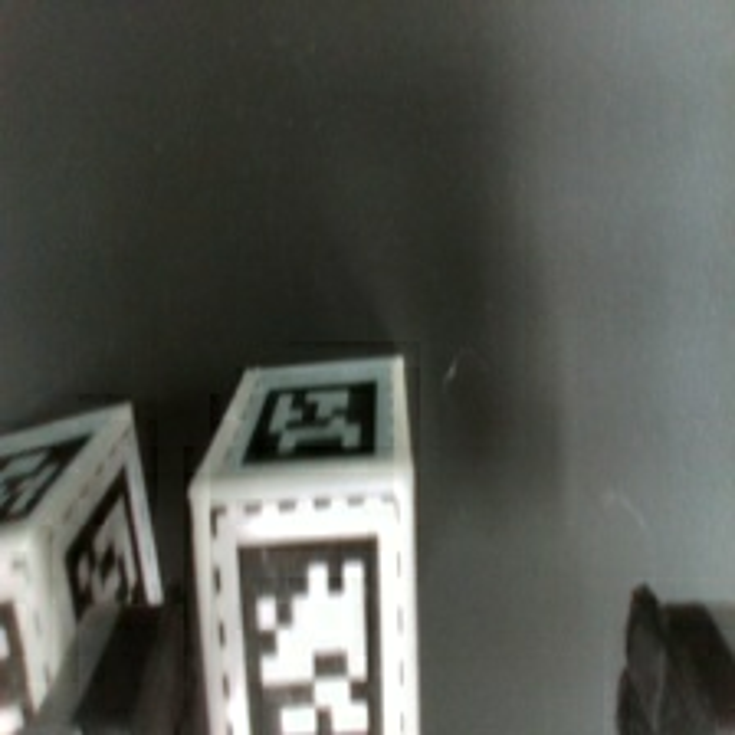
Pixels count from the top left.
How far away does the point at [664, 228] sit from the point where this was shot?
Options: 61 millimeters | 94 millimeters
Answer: 94 millimeters
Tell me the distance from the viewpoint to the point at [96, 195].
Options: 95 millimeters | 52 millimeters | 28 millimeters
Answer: 95 millimeters
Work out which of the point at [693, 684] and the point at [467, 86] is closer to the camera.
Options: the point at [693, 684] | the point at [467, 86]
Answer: the point at [693, 684]
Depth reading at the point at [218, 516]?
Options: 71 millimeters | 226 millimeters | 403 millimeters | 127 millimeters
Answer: 71 millimeters
